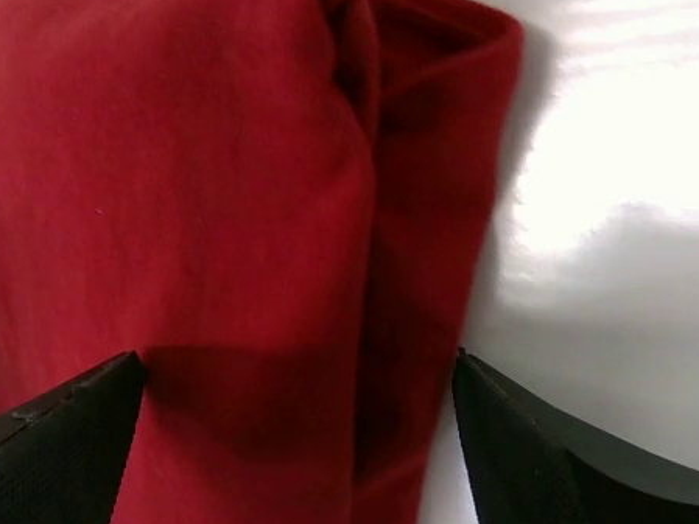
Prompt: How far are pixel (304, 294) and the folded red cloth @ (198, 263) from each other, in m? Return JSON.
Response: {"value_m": 0.027}

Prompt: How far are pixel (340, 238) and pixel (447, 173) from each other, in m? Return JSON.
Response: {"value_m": 0.029}

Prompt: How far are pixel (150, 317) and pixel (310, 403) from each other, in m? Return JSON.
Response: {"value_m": 0.045}

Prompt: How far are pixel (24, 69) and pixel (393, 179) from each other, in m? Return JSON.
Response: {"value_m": 0.109}

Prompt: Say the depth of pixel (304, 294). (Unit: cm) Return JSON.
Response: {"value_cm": 12.2}

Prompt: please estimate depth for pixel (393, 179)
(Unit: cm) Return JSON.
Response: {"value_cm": 13.0}

